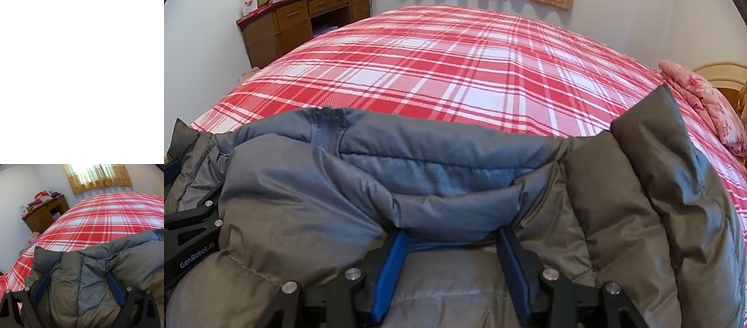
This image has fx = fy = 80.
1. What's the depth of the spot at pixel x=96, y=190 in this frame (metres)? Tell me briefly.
The camera is 1.5m from the spot at pixel x=96, y=190.
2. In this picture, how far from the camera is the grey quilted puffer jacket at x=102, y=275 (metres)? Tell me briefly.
It's 0.1m away.
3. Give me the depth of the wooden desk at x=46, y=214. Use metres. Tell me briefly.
About 1.4m from the camera.
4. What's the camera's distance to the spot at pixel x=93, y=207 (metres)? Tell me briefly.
Maybe 0.4m.
